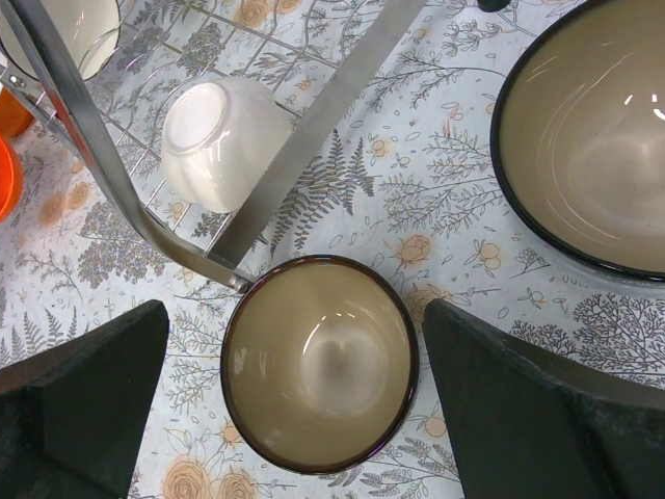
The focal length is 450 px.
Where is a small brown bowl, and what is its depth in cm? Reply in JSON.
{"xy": [319, 358], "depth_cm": 28.6}
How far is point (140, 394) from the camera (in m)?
0.125
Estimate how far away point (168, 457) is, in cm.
32.5
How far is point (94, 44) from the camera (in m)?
0.444
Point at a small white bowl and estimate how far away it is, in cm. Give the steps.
Location: (227, 125)
Opposite edges: (181, 195), (256, 81)
Span in the image = √((256 - 181)² + (195 - 81)²) = 136 px
Real span ≈ 9.1 cm
Distance from the camera = focal length × real span / span in the image = 450 × 9.1 / 136 = 30.1 cm
